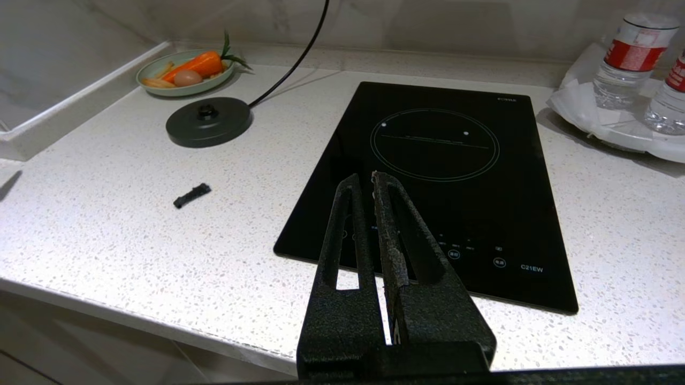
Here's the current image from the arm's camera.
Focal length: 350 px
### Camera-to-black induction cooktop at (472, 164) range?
Estimated at 18.9 inches.

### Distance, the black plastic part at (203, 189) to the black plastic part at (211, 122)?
6.0 inches

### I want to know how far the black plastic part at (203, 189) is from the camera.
Estimated at 18.7 inches.

